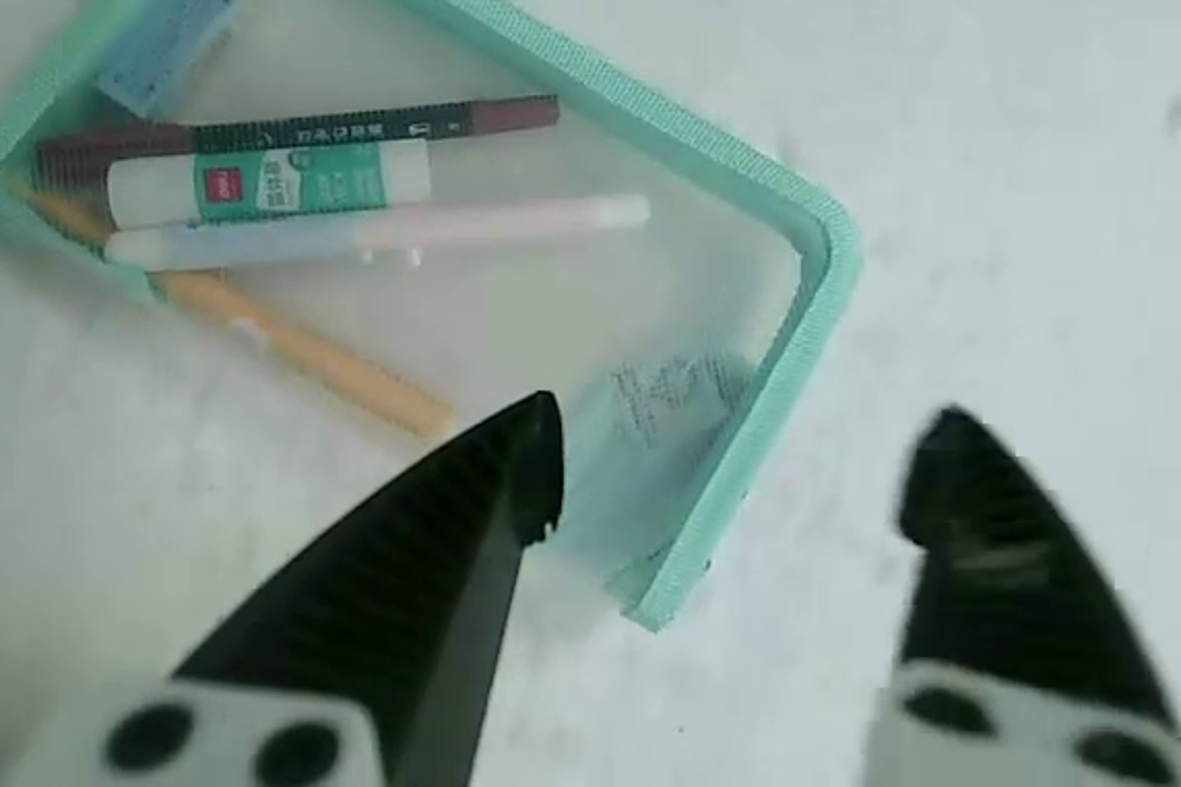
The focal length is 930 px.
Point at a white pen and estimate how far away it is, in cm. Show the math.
Position in the image: (511, 228)
Opposite edges: (106, 254), (649, 208)
Apparent size = √((649 - 106)² + (254 - 208)²) = 545 px
True size ≈ 16.3 cm
Depth = focal length · true size / apparent size = 930 · 16.3 / 545 = 27.8 cm
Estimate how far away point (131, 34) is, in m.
0.29
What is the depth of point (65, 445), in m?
0.28
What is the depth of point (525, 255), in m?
0.31
